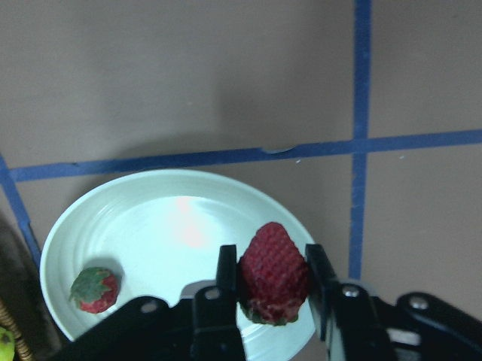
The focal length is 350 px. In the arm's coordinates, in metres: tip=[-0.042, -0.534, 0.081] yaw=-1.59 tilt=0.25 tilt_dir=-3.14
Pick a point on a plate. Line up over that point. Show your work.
Plate: at (154, 226)
Spot straight below the gripper: (272, 264)
Gap right in the image ≈ -0.076 m
Gap up in the image ≈ -0.028 m (measured parallel to the ground, though from here the point appears above the landing spot)
Image right, in the arm's axes = (cos(yaw), sin(yaw)) = (cos(-1.59), sin(-1.59)) = (-0.019, -1.000)
Image up, in the arm's axes = (-sin(yaw), cos(yaw)) = (1.000, -0.019)
Move = gap right × image right + gap up × image up = -0.076 × (-0.019, -1.000) + (-0.028) × (1.000, -0.019) = (-0.027, 0.077) m
Goal = tip + move = (-0.042, -0.534) + (-0.027, 0.077) = (-0.069, -0.457) m
Distance to move = √((-0.027)² + 0.077²) = 0.082 m
Lined up before the move (within 0.02 m)? 0.082 ≥ 0.02, so no
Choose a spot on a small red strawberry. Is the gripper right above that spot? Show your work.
Small red strawberry: at (94, 289)
Spot straight below the gripper: (272, 264)
Gap right in the image ≈ -0.120 m
Gap up in the image ≈ -0.069 m
Image right, in the arm's axes = (cos(yaw), sin(yaw)) = (cos(-1.59), sin(-1.59)) = (-0.019, -1.000)
Image up, in the arm's axes = (-sin(yaw), cos(yaw)) = (1.000, -0.019)
Move = gap right × image right + gap up × image up = -0.120 × (-0.019, -1.000) + (-0.069) × (1.000, -0.019) = (-0.067, 0.121) m
Goal = tip + move = (-0.042, -0.534) + (-0.067, 0.121) = (-0.109, -0.413) m
Distance to move = √((-0.067)² + 0.121²) = 0.138 m
Lined up (within 0.02 m)? 0.138 ≥ 0.02, so no
